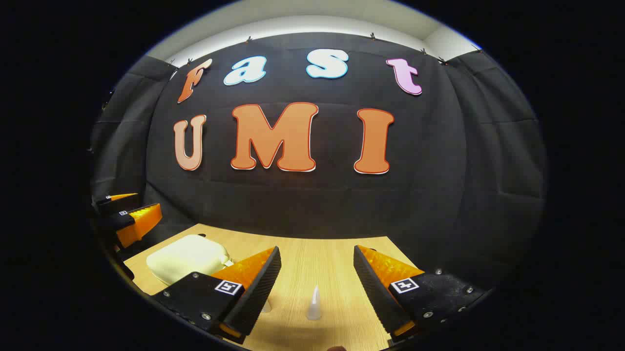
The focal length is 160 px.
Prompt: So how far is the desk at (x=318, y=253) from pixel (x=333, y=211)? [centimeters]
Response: ~21.9 cm

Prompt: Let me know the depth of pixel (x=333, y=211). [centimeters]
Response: ~66.8 cm

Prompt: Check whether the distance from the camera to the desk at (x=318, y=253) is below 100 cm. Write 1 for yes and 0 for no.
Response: 1

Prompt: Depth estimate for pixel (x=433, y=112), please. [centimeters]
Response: ~55.1 cm

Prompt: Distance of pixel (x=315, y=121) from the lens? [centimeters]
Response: ~56.8 cm

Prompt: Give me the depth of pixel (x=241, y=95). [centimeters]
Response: ~53.4 cm

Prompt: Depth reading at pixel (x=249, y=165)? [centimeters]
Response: ~60.8 cm

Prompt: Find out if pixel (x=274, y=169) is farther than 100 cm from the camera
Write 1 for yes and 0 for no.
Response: 0

